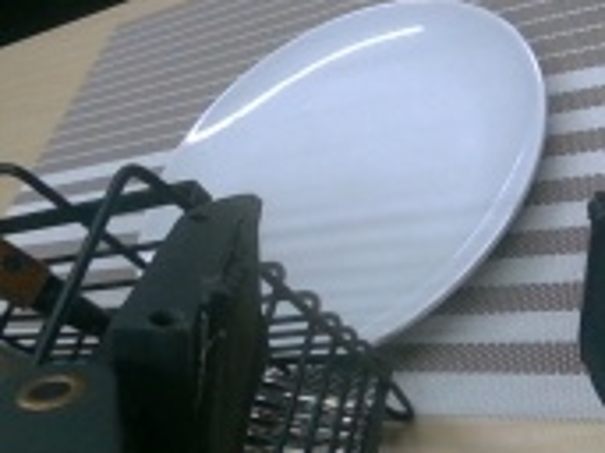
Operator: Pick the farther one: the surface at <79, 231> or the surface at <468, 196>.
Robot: The surface at <79, 231>.
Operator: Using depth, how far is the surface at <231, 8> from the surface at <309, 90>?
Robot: 5.9 inches.
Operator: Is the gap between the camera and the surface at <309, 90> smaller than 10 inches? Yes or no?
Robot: No.
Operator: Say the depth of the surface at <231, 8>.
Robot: 20.2 inches.
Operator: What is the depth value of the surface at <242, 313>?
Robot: 3.3 inches.
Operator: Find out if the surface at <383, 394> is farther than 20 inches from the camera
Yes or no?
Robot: No.
